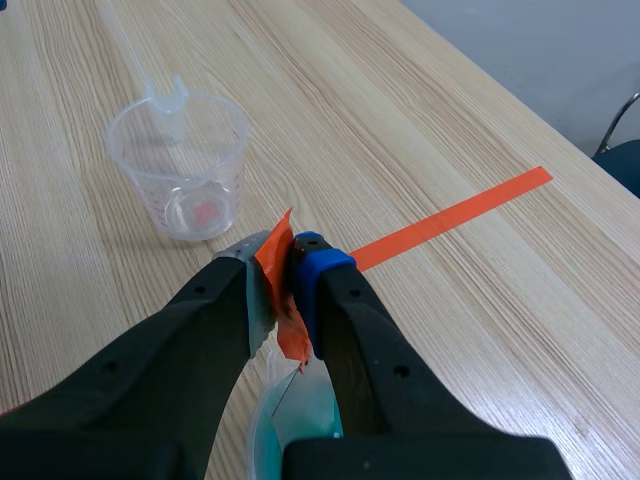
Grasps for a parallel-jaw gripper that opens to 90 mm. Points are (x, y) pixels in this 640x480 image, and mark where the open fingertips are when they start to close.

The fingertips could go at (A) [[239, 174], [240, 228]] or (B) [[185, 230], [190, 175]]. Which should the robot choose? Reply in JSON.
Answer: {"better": "B", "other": "finger_hits_object"}

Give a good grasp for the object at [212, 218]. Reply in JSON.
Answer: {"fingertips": [[90, 160], [160, 158]]}

